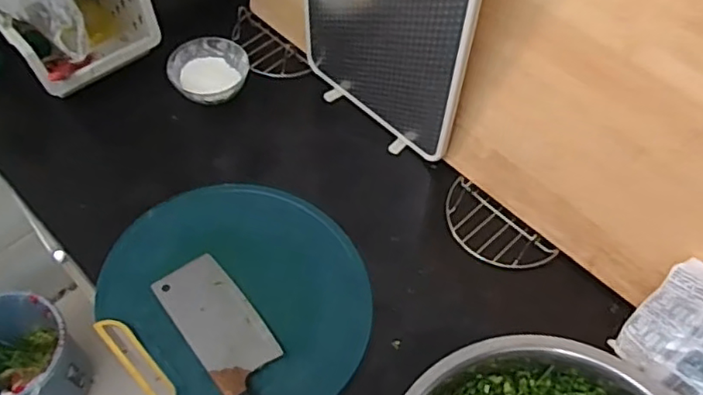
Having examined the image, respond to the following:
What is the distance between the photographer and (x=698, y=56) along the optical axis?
2.005 ft

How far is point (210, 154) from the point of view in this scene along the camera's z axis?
1.14 metres

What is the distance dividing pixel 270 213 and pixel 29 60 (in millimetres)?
400

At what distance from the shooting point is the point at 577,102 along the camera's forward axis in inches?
28.56

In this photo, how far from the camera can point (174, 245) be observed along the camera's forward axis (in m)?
0.81

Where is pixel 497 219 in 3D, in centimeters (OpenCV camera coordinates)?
(21.0, 3.5, 86.7)

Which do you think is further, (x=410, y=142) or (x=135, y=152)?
(x=135, y=152)

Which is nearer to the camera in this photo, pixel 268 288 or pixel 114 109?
pixel 268 288

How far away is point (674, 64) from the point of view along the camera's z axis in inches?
24.85

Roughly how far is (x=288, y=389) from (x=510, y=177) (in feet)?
1.36

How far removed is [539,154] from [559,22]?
16.5 cm

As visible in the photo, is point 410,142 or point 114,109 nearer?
point 410,142

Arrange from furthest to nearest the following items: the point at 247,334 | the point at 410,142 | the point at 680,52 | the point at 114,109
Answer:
the point at 114,109, the point at 410,142, the point at 247,334, the point at 680,52

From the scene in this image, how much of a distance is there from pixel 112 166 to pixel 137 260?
1.070ft

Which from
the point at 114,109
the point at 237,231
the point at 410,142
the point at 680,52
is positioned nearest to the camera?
the point at 680,52

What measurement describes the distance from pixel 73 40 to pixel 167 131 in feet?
0.89

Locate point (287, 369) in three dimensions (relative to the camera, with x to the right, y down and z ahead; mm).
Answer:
(-78, 210, 711)

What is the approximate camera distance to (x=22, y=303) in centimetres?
137.5

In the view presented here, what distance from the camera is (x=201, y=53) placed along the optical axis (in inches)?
39.39

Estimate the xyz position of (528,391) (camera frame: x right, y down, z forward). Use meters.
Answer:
(0.198, 0.218, 0.651)

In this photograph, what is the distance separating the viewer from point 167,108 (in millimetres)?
1059

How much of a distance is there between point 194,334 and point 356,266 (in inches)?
8.67

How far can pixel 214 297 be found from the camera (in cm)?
76.4
